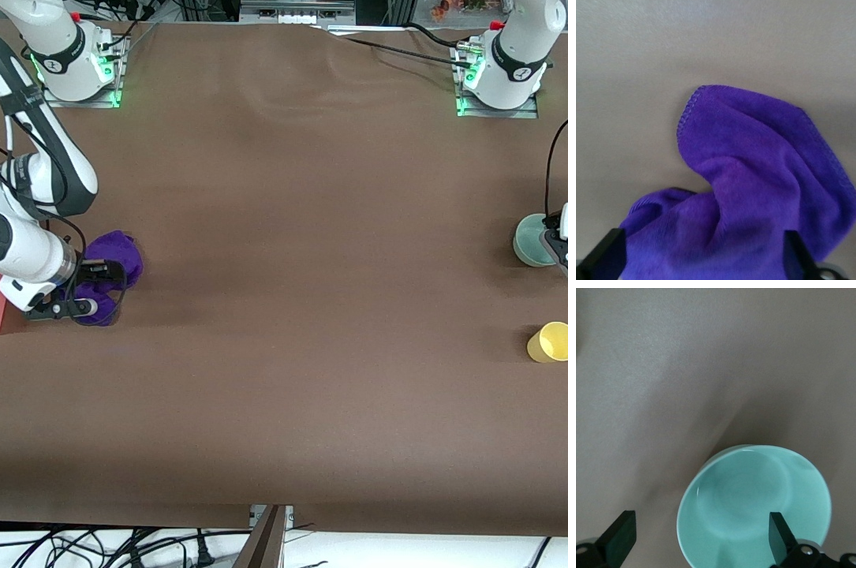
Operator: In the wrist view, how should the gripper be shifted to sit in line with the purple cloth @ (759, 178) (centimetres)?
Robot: 3.2 centimeters to the right, 3.2 centimeters up.
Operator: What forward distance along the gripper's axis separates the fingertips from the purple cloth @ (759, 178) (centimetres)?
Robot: 1.2 centimeters.
